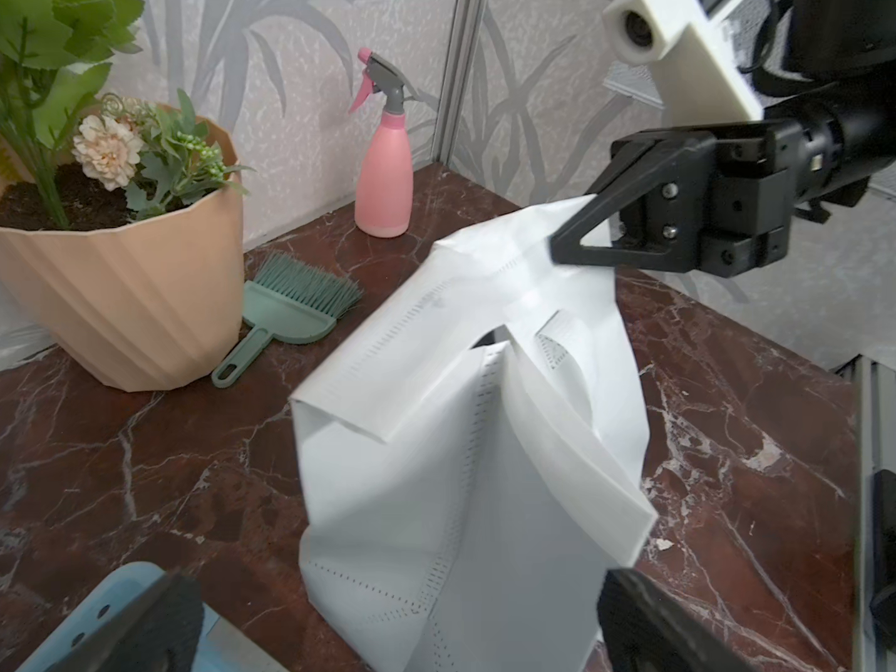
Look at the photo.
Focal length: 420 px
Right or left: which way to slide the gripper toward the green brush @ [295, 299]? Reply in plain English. The green brush @ [295, 299]? left.
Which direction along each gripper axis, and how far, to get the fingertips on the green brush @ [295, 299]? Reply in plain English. The gripper should go 12.3cm left, 8.4cm down and 41.2cm forward.
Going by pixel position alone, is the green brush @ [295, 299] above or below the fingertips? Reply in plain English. The green brush @ [295, 299] appears above the fingertips in the frame.
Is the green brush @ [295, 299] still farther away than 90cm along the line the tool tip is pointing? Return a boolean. False
